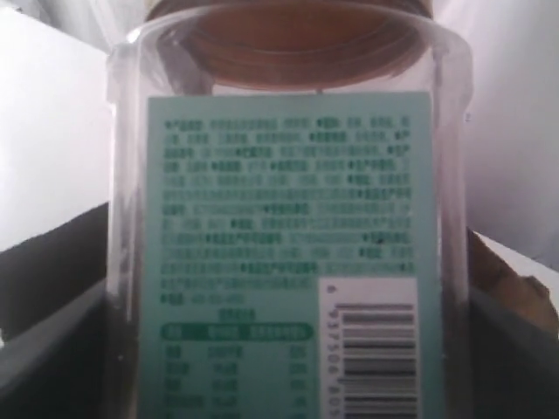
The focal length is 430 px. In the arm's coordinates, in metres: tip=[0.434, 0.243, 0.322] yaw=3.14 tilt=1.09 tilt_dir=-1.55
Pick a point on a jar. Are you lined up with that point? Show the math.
Jar: at (288, 175)
Going straight down, the gripper lands at: (276, 305)
Offset right in the picture ≈ 0.002 m
Offset up in the picture ≈ -0.007 m, after correcting for the viewing angle (in raw pixels, the point is above the landing spot)
Picture right, in the arm's axes = (cos(yaw), sin(yaw)) = (cos(3.14), sin(3.14)) = (-1.000, 0.002)
Picture up, in the arm's axes = (-sin(yaw), cos(yaw)) = (-0.002, -1.000)
Move = offset right × picture right + offset up × picture up = 0.002 × (-1.000, 0.002) + (-0.007) × (-0.002, -1.000) = (-0.002, 0.007) m
Target = tip + move = (0.434, 0.243) + (-0.002, 0.007) = (0.432, 0.250) m
Length of the move = √((-0.002)² + 0.007²) = 0.007 m
Lined up (within 0.02 m)? 0.007 < 0.02, so yes
